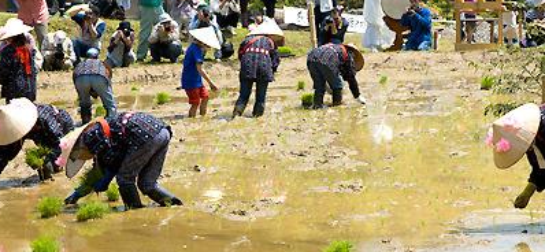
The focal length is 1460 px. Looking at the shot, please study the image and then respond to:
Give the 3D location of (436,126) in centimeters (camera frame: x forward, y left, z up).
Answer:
(1720, -193, -1)

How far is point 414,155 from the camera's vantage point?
15.1 meters

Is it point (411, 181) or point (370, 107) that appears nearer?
point (411, 181)

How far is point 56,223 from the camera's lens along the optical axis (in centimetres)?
1217

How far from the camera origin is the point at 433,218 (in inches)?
466

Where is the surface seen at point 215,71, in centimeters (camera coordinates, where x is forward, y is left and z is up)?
(2385, 93, 88)

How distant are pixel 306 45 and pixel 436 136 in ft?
34.5

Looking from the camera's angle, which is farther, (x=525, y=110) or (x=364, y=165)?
(x=364, y=165)

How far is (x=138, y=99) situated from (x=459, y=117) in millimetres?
5488

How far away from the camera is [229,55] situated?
24.9 metres

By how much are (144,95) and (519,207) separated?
10953mm

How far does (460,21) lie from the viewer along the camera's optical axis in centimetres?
2630

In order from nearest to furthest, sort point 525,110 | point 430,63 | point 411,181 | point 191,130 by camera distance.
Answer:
point 525,110
point 411,181
point 191,130
point 430,63

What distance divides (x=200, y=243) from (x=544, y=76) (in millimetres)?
5218

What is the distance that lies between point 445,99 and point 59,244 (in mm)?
9752

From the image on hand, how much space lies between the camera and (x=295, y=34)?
2751 cm

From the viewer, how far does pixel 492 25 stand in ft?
87.8

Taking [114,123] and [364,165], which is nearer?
[114,123]

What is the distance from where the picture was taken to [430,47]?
26455 millimetres

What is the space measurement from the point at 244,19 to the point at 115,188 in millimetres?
14598

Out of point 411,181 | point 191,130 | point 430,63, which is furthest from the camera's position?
point 430,63

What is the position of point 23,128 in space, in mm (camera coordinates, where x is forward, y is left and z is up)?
(13132, 2236, -18)

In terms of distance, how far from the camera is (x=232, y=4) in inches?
1010
